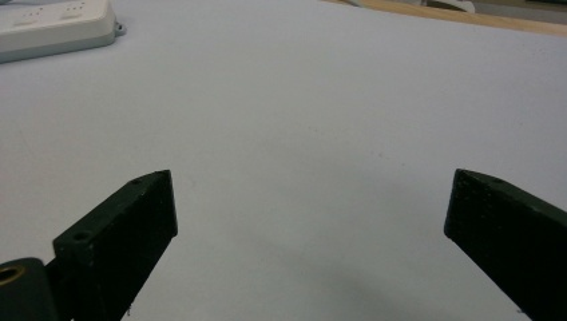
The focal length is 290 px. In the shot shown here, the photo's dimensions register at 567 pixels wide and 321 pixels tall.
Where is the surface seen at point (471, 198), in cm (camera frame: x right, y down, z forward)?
(4.7, 1.0, 7.2)

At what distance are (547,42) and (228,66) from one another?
30.1cm

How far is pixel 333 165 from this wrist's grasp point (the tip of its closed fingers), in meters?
0.070

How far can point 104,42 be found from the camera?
305 millimetres

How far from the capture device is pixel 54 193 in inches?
6.83

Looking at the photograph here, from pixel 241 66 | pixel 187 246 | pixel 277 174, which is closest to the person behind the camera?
pixel 187 246

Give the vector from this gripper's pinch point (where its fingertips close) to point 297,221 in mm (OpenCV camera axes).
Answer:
(-1, 26, 41)

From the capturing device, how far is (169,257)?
14.2cm

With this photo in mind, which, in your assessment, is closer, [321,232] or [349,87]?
[321,232]

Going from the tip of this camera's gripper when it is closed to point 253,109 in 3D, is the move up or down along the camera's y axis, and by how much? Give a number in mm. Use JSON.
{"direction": "up", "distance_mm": 45}

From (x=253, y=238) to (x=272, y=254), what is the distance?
0.043 ft

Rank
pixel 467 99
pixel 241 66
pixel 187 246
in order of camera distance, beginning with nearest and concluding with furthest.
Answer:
pixel 187 246 → pixel 467 99 → pixel 241 66

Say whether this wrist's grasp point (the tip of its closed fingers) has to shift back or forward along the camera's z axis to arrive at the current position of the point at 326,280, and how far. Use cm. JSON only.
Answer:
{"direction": "forward", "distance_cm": 1.9}

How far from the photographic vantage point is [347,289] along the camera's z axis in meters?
0.128

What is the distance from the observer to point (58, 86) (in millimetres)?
258

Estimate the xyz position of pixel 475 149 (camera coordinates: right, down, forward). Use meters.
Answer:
(0.121, -0.007, 0.182)

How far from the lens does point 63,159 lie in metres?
0.193

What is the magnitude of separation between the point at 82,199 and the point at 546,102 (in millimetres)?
320

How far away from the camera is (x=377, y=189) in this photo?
0.165 metres

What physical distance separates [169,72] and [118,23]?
12.5 cm

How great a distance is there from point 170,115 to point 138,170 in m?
0.055

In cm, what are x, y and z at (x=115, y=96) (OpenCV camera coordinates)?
(-14.0, -5.3, 24.1)

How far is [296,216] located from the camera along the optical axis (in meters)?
0.156

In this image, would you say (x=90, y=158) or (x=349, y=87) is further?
(x=349, y=87)

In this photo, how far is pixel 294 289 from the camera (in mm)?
129

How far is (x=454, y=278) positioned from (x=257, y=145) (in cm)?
13.0
